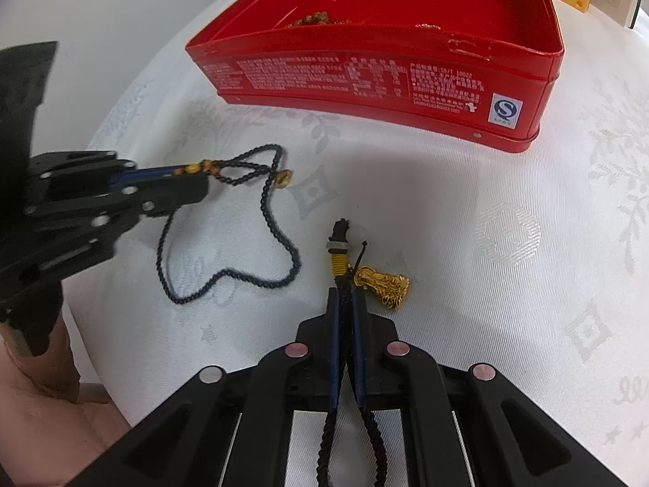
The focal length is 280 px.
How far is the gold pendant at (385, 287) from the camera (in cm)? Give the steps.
Physical span: about 2.5 cm
Opposite edges: (354, 275), (405, 295)
Span in pixels = sqrt((405 - 354)^2 + (295 - 275)^2) = 55 px
Depth = focal length * physical span / span in pixels = 280 * 2.5 / 55 = 12.7 cm
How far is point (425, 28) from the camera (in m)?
0.090
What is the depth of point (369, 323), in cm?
9.3
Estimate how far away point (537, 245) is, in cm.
11.0
